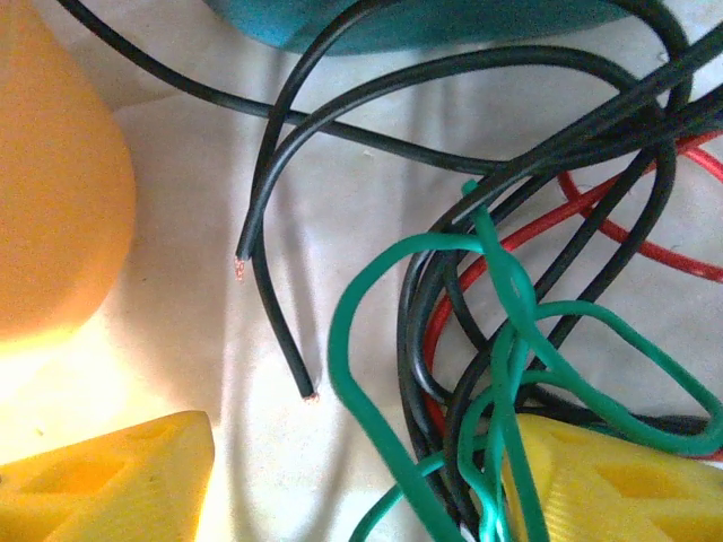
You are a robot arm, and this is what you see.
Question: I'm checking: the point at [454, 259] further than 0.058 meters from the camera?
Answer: Yes.

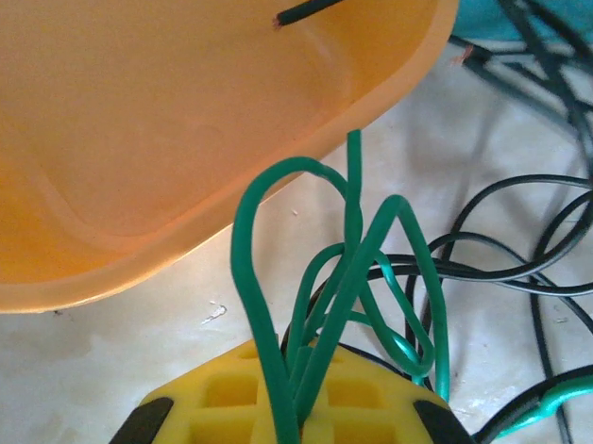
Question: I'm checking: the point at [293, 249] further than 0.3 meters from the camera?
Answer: No.

